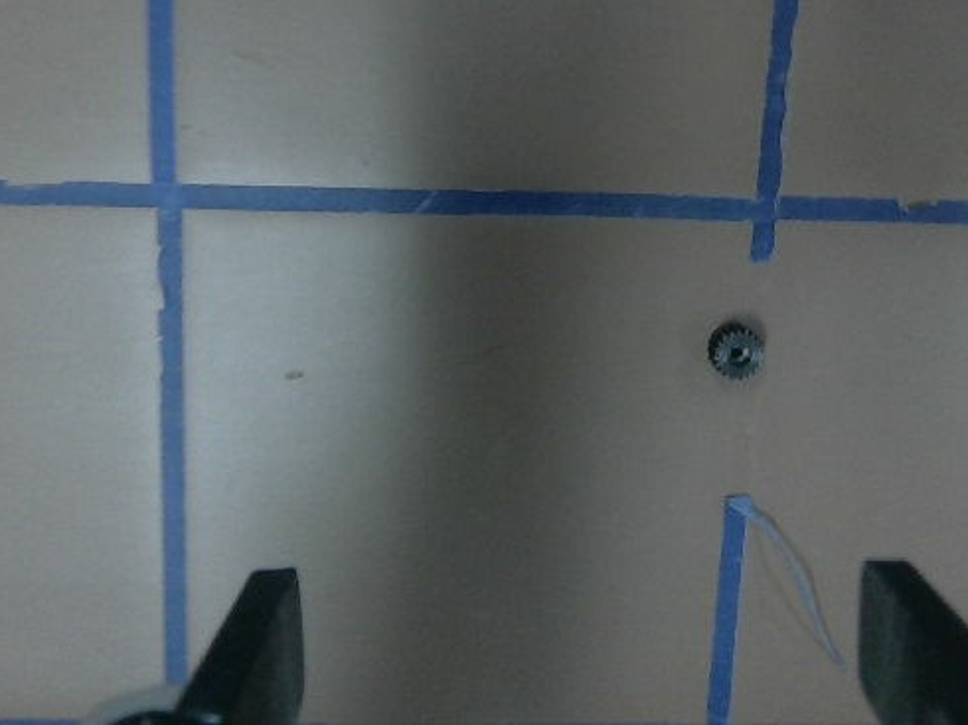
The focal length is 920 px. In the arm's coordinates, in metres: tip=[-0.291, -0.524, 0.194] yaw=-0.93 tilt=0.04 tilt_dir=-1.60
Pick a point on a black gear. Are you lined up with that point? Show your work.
Black gear: at (737, 350)
Going straight down, the gripper lands at: (520, 319)
Offset right in the image ~ 0.091 m
Offset up in the image ~ -0.015 m
Image right, in the arm's axes = (cos(yaw), sin(yaw)) = (cos(-0.93), sin(-0.93)) = (0.598, -0.802)
Image up, in the arm's axes = (-sin(yaw), cos(yaw)) = (0.802, 0.598)
Move = offset right * image right + offset up * image up = 0.091 * (0.598, -0.802) + (-0.015) * (0.802, 0.598) = (0.042, -0.082) m
Goal = tip + move = (-0.291, -0.524) + (0.042, -0.082) = (-0.249, -0.606) m
Distance to move = sqrt(0.042**2 + (-0.082)**2) = 0.092 m
Lined up (within 0.02 m)? 0.092 >= 0.02, so no
